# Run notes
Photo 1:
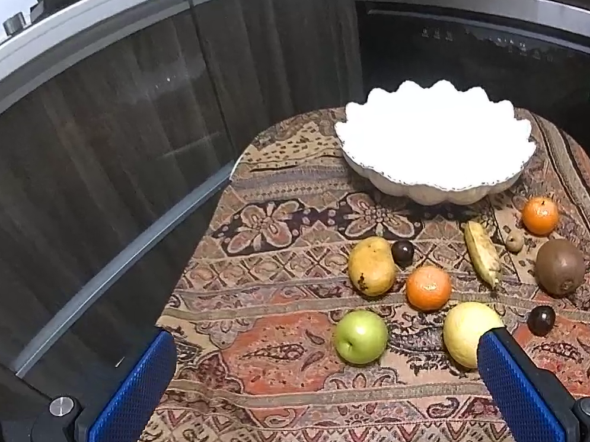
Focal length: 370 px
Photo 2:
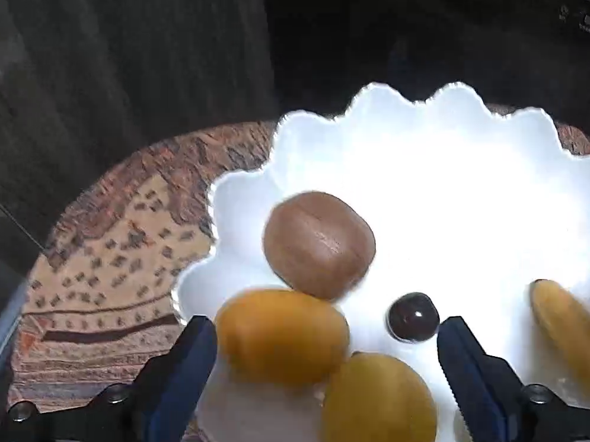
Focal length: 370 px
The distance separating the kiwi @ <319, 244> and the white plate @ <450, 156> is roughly 122 millimetres.
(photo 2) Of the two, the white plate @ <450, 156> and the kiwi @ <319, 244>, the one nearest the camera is the kiwi.
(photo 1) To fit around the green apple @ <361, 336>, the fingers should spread 48 millimetres.
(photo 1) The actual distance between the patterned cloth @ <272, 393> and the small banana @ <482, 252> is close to 259 millimetres.
